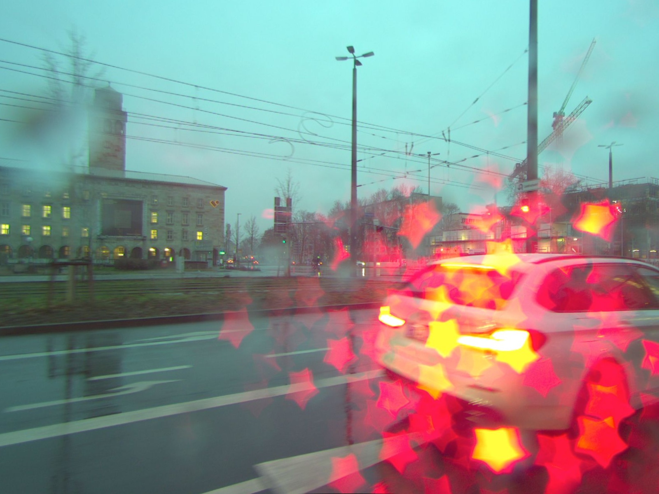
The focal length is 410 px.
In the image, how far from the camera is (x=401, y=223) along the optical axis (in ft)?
81.0

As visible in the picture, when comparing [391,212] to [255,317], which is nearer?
[255,317]

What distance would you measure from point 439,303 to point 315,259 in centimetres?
4619

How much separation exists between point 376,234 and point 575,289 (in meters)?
21.8

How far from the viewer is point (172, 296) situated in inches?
419

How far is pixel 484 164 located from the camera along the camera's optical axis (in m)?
16.4

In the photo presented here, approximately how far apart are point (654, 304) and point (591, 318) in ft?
3.24

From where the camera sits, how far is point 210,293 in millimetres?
11433

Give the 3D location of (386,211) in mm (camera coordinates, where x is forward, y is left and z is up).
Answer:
(24835, -3536, 2119)

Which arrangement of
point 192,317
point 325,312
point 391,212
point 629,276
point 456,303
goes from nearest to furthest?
point 456,303, point 629,276, point 192,317, point 325,312, point 391,212

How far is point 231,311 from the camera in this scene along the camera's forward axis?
8.77 m

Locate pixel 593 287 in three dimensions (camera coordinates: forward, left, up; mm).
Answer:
(3190, -2156, -315)

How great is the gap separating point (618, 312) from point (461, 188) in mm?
14193

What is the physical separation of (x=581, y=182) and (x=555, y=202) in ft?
3.60

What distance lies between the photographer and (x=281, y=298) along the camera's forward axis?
10450mm

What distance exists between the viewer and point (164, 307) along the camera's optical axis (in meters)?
8.92

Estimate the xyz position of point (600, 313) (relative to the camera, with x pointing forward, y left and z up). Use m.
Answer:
(3.17, -2.20, -0.52)

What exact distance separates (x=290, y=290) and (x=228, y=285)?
289cm

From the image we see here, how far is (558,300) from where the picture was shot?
306 cm

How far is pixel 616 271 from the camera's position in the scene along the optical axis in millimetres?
3649

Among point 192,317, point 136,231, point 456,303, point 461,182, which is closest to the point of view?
point 456,303

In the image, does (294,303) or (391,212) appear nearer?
(294,303)

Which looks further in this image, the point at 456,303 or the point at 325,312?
the point at 325,312
